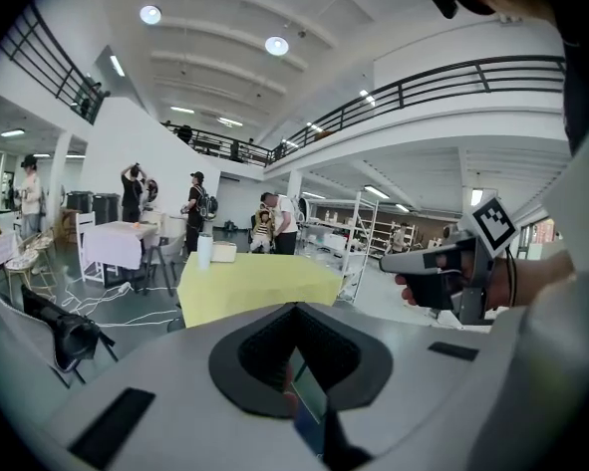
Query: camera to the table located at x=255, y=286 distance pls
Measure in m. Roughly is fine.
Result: 0.9
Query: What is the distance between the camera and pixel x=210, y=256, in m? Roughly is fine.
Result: 1.0
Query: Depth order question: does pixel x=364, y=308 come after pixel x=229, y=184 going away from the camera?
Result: No.
